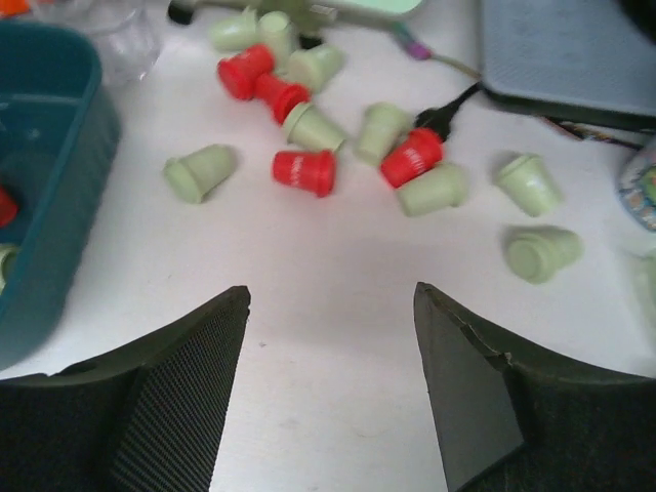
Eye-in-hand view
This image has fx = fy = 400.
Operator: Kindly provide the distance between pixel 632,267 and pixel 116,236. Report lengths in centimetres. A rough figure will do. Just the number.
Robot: 38
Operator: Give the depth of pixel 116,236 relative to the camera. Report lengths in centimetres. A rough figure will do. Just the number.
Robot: 29
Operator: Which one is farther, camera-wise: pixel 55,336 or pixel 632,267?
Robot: pixel 632,267
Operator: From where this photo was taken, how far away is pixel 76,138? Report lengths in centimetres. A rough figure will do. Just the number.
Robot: 24
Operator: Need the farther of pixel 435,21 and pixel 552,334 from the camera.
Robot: pixel 435,21
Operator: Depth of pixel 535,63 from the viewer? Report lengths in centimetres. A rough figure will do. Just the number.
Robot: 31
